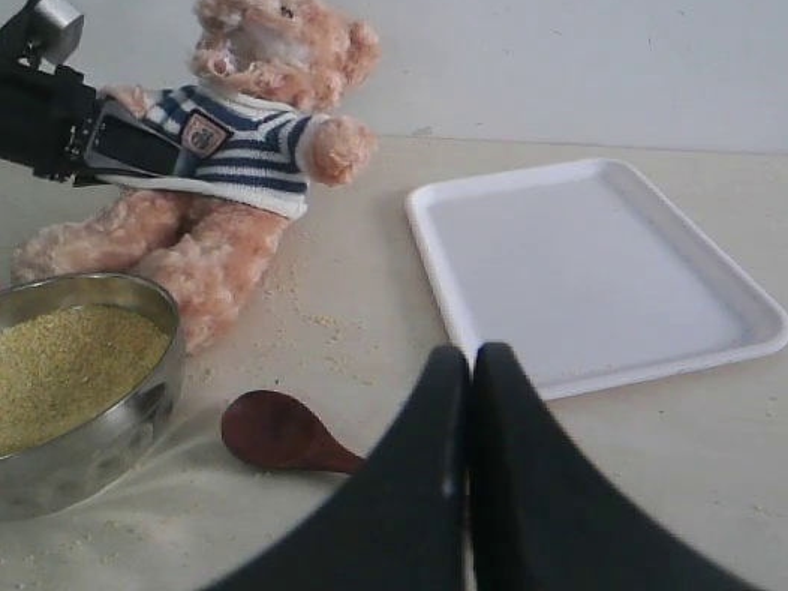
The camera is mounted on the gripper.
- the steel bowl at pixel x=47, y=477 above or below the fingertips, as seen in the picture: below
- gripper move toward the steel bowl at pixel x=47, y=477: left 176 mm, down 145 mm, forward 151 mm
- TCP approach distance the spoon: 212 mm
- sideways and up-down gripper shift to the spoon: left 101 mm, down 169 mm
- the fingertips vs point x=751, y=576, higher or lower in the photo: higher
